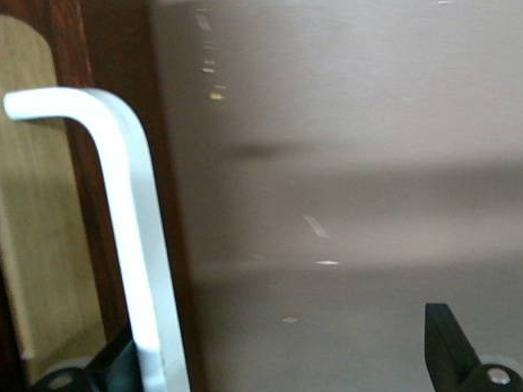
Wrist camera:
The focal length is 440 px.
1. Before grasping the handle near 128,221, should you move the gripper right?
no
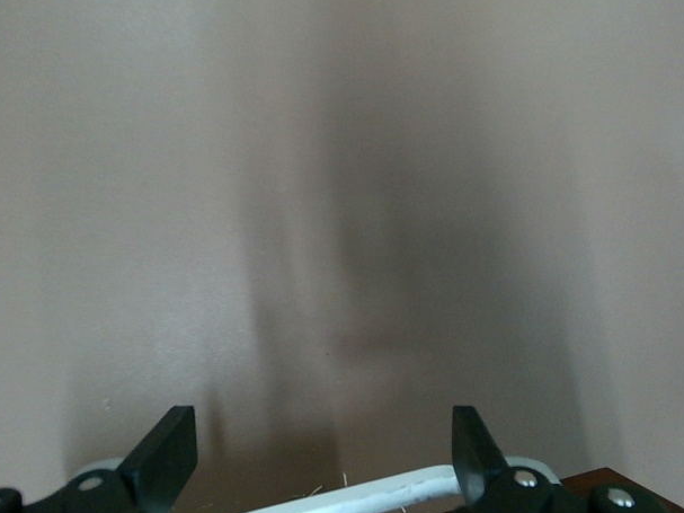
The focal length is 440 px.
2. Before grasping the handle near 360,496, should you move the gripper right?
yes
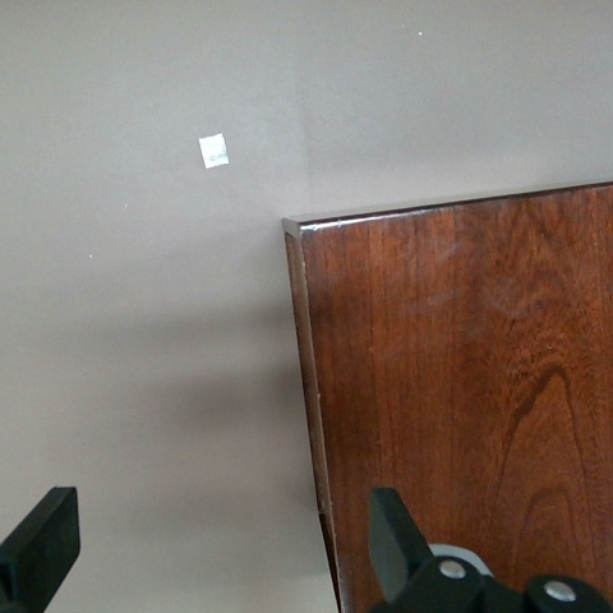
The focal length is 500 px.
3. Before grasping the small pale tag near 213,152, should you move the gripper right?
no
